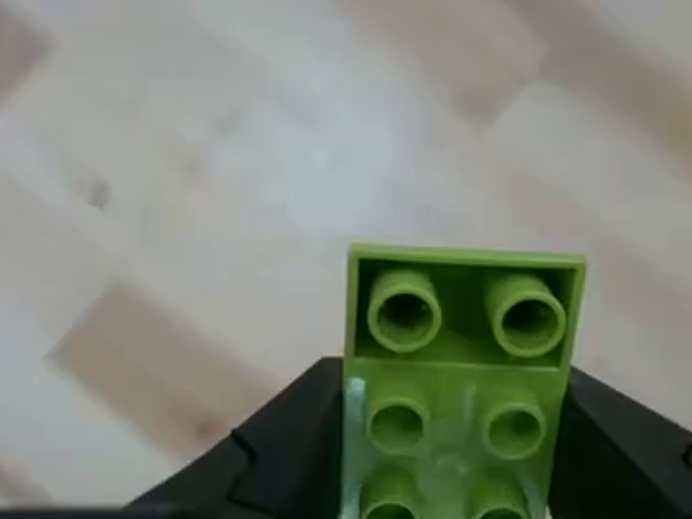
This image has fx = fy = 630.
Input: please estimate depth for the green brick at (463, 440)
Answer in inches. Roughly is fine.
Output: 4
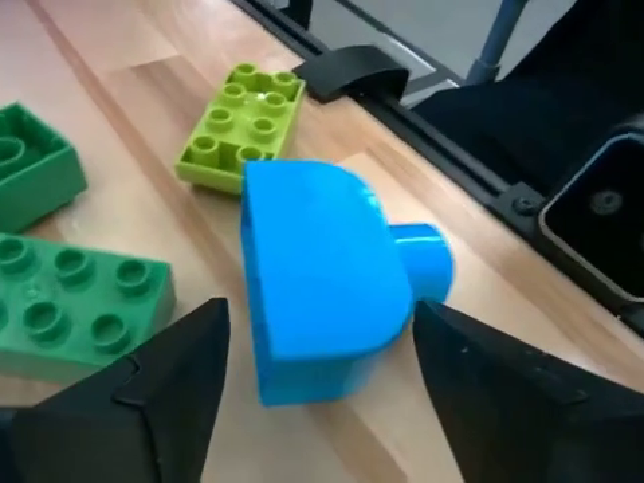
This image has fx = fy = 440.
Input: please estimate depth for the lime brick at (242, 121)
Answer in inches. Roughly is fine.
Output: 6
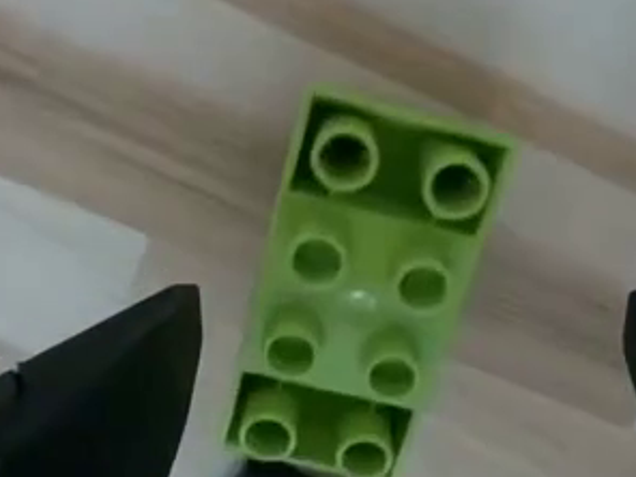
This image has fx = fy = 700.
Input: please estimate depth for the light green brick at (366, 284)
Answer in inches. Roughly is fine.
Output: 4
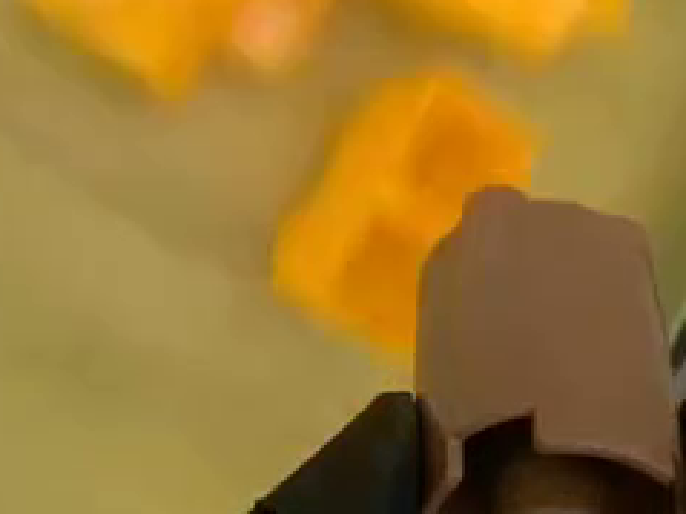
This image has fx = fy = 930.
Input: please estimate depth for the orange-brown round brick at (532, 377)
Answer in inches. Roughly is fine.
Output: 4
